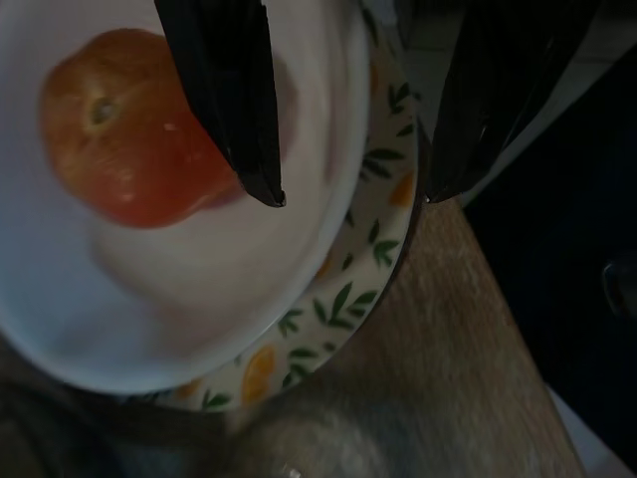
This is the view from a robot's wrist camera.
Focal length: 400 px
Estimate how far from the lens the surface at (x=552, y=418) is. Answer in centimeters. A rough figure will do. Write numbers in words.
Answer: Fourteen centimetres.
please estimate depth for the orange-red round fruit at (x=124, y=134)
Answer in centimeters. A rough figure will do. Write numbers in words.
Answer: Thirteen centimetres.
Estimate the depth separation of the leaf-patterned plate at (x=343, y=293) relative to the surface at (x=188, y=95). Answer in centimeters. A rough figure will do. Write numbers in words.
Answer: Nine centimetres.
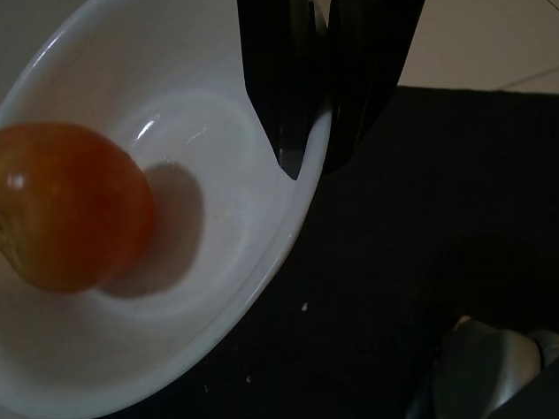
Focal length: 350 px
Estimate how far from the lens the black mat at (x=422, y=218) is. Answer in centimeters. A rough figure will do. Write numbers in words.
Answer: Forty-six centimetres.
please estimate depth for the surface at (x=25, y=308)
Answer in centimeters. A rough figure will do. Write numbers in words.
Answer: Fourteen centimetres.
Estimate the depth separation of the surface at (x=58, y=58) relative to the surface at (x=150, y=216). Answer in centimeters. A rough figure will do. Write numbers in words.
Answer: Two centimetres.
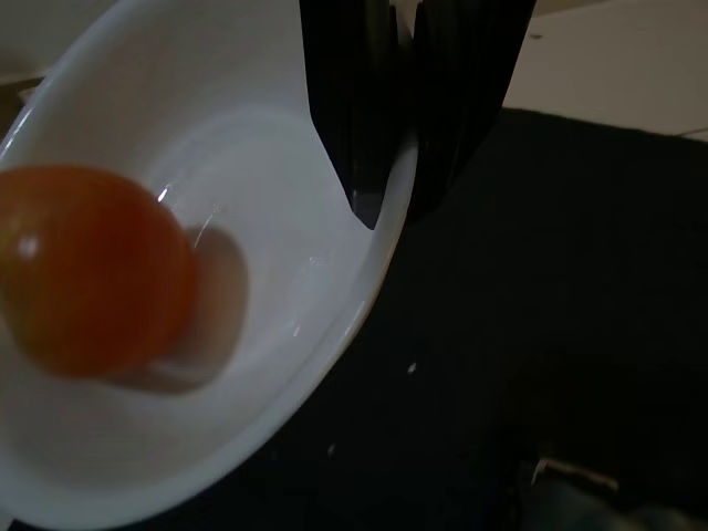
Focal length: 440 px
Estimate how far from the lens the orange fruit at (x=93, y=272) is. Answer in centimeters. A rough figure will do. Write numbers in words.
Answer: Eleven centimetres.
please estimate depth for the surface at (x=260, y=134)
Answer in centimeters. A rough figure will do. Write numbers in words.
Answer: Fifteen centimetres.
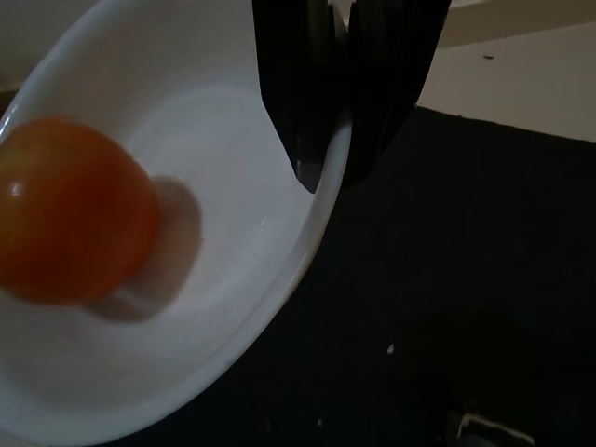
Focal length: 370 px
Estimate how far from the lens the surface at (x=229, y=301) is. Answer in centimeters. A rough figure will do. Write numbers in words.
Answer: Twelve centimetres.
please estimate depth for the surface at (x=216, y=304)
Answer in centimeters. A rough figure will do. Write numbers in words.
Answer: Thirteen centimetres.
